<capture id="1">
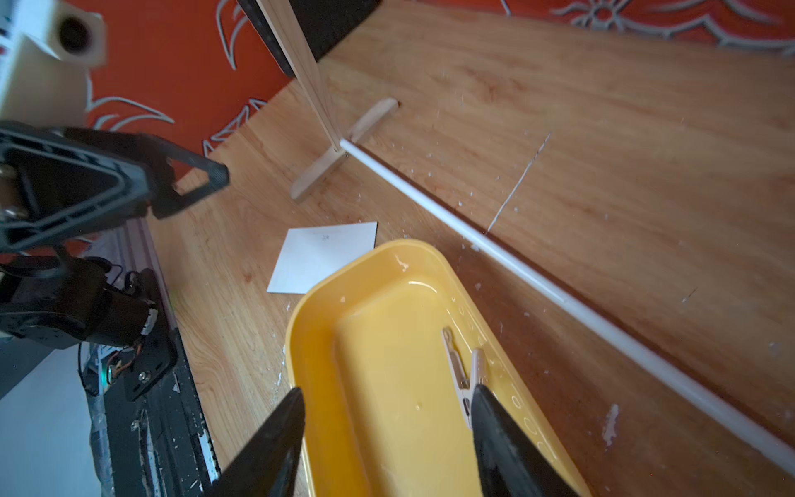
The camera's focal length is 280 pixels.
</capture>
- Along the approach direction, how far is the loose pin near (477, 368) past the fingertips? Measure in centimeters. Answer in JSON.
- {"estimate_cm": 11}
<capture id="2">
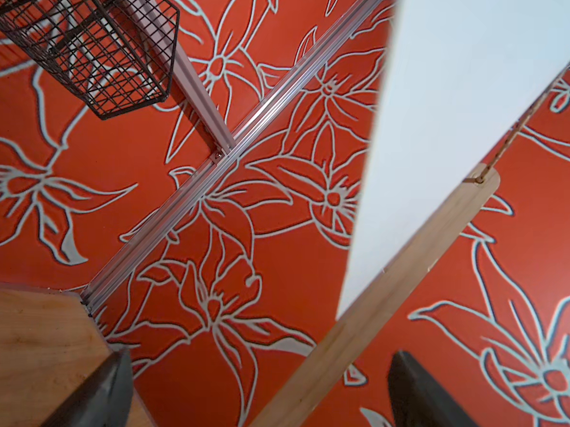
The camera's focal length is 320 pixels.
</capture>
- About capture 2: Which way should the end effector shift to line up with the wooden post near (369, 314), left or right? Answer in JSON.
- {"estimate": "right"}
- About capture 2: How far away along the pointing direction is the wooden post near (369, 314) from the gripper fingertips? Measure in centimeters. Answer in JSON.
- {"estimate_cm": 13}
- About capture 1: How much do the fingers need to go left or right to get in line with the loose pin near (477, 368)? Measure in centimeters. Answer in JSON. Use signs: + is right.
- {"right_cm": 7}
